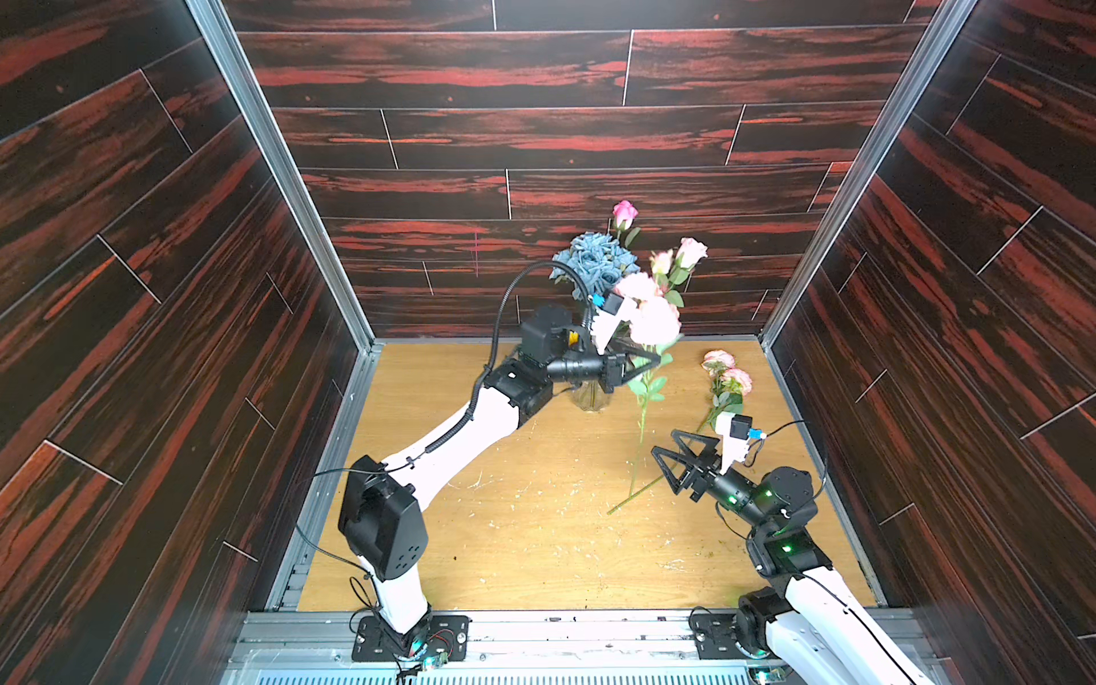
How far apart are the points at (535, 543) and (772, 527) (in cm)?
46.0
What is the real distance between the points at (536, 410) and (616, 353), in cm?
14.3
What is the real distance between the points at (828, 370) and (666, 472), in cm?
59.5
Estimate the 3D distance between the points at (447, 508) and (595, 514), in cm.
32.1
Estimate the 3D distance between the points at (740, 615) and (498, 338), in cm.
59.4
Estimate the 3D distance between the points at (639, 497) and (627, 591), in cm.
19.5
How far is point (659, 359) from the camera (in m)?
0.672
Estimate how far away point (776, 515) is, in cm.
58.2
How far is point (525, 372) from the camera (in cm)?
61.2
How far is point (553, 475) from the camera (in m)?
0.958
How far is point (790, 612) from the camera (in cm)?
64.3
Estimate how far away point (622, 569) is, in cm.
83.1
